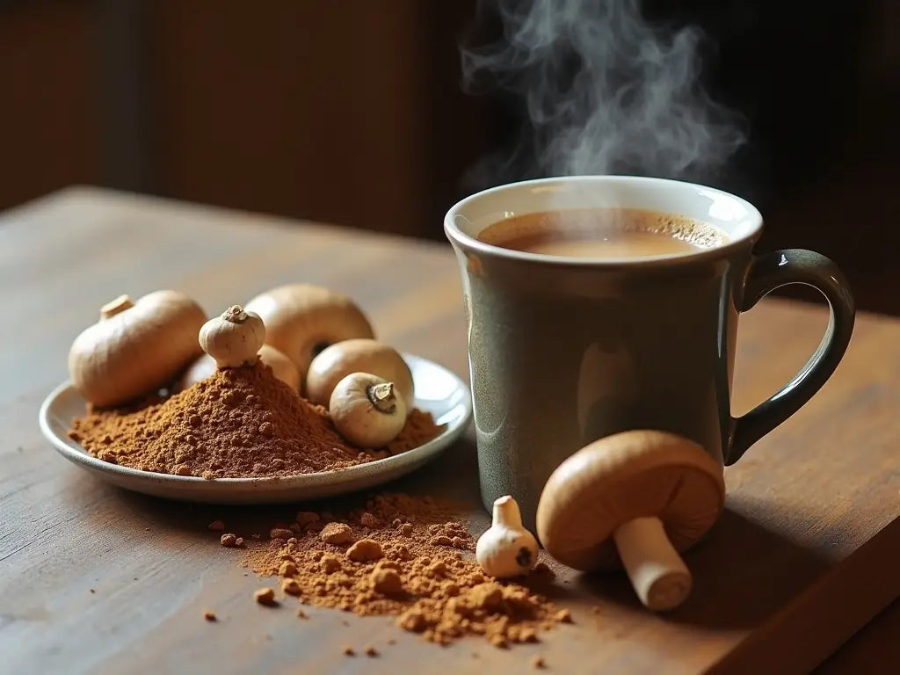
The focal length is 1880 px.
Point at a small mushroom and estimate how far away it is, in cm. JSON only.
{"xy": [633, 510], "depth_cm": 55.2}
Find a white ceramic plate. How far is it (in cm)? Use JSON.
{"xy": [270, 491], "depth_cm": 59.7}
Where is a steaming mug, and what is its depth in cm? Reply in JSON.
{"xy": [620, 330], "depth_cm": 56.3}
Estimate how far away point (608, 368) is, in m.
0.568
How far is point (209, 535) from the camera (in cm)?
60.3
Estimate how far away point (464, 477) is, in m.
0.648
